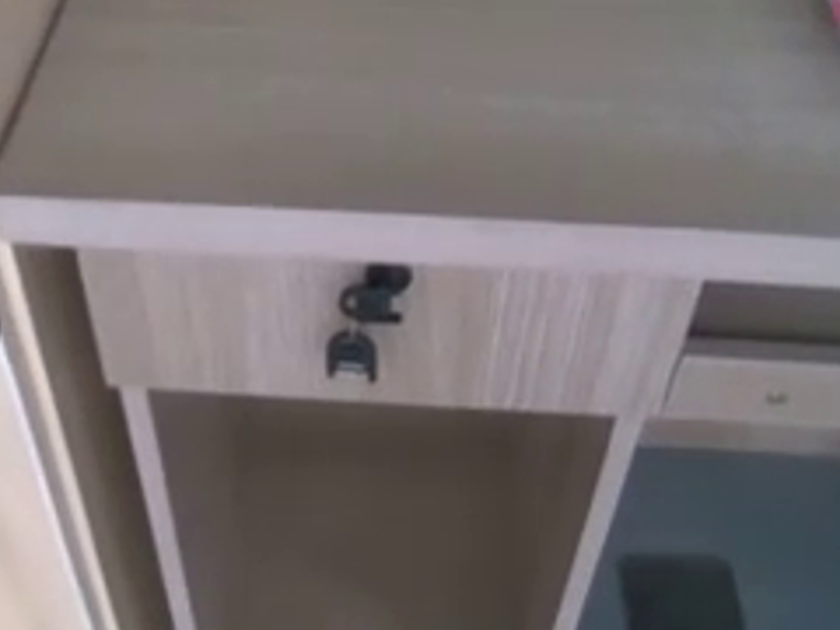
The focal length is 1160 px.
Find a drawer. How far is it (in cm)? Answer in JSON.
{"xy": [215, 323], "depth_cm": 56.2}
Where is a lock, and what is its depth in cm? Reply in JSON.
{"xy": [348, 344], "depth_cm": 54.3}
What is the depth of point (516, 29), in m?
0.579
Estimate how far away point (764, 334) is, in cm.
57.5
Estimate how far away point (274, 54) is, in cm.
56.4
